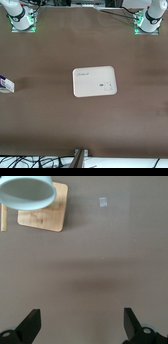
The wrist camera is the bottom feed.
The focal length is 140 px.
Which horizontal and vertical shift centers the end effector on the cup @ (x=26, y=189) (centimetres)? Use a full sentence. Before approaching the cup @ (x=26, y=189), the arm must first move 11.0 centimeters to the left and 17.8 centimeters up.
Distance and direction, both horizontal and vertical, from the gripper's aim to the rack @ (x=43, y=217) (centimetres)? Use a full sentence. Before approaching the rack @ (x=43, y=217), the arm must first move 15.9 centimeters to the left and 17.5 centimeters up.
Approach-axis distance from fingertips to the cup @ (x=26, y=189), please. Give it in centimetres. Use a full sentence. Only counting the approach direction, the cup @ (x=26, y=189) is forward of the fingertip plane by 10.5 centimeters.
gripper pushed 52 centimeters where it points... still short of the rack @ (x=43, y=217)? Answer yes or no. No.
